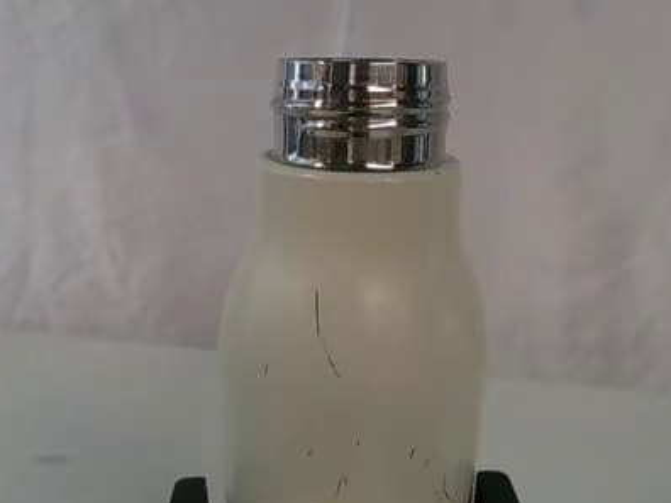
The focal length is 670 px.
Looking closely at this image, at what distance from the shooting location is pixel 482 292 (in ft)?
1.770

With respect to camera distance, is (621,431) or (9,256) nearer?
(621,431)

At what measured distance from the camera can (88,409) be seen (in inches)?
17.11

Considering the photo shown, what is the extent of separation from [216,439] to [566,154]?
323mm

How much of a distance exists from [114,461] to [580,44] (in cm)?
41.6

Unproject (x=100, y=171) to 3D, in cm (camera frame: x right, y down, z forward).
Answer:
(-20.1, -6.8, 56.7)

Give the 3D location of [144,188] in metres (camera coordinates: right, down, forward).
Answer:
(-0.162, -0.053, 0.564)

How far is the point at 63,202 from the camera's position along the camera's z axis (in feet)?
1.905

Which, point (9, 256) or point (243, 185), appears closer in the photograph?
point (243, 185)

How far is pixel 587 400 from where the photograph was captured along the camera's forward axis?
461mm

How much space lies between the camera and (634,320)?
52.6 centimetres

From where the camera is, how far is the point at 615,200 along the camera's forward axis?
50.5 cm

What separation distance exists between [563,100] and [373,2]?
0.155 m

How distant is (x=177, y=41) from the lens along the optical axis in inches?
20.68

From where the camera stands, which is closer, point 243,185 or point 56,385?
point 56,385

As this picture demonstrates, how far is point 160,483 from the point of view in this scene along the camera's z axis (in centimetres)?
36.0

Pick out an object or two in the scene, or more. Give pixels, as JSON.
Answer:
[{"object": "thermos", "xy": [353, 405]}]

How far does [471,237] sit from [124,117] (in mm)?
299
